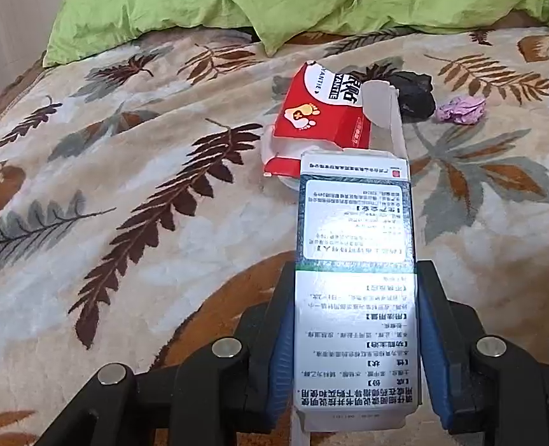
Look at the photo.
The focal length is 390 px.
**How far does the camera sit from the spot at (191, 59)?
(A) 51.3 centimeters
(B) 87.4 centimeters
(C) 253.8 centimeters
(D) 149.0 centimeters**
(A) 51.3 centimeters

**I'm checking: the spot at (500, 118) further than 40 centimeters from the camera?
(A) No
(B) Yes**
(A) No

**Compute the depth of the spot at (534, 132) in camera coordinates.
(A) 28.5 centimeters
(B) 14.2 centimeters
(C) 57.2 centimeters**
(A) 28.5 centimeters

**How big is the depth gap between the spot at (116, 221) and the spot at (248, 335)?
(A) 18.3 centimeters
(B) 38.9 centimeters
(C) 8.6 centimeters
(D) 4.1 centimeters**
(A) 18.3 centimeters

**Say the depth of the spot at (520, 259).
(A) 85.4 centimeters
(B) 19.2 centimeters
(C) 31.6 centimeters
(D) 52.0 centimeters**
(B) 19.2 centimeters

